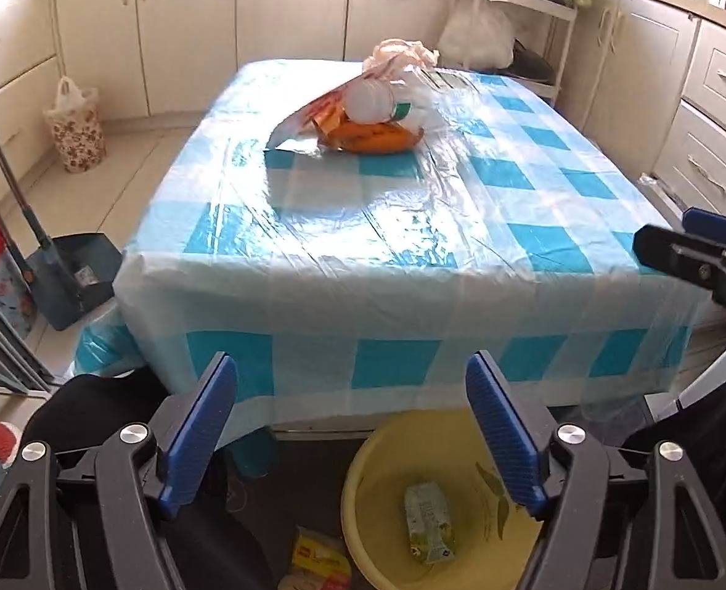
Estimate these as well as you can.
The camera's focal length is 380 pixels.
**Question:** Determine the additional camera distance of the spot at column 535, row 78 over the spot at column 287, row 120.
**Answer:** The depth of the spot at column 535, row 78 exceeds that of the spot at column 287, row 120 by 67.8 centimeters.

**Question:** What depth does the camera see the spot at column 444, row 194 at?
**Answer:** Seen from the camera, the spot at column 444, row 194 lies at a depth of 29.4 centimeters.

**Question:** Is the spot at column 158, row 437 more than 14 centimeters from where the picture was taken? Answer yes or no.
**Answer:** No.

